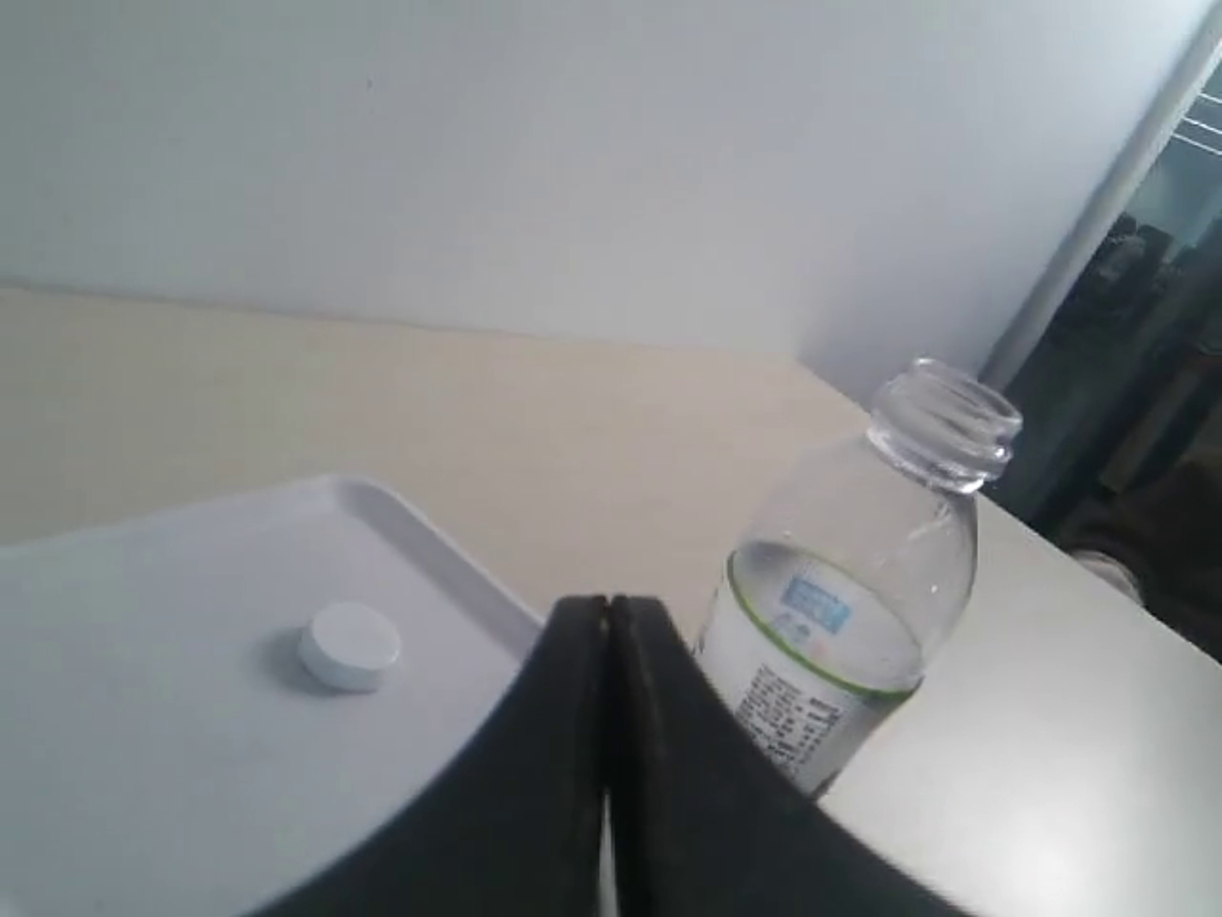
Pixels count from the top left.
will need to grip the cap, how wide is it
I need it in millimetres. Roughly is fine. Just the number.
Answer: 38
